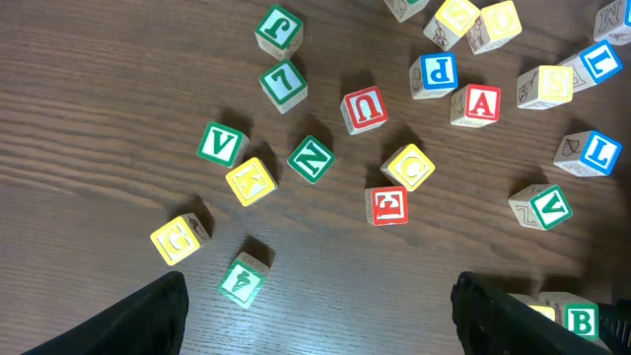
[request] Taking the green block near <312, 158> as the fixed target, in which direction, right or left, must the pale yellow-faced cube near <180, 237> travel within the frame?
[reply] Right
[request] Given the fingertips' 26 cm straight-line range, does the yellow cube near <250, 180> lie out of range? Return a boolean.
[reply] False
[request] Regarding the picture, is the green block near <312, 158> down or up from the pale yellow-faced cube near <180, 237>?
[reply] Up
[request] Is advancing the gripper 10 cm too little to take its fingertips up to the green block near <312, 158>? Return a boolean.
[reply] True
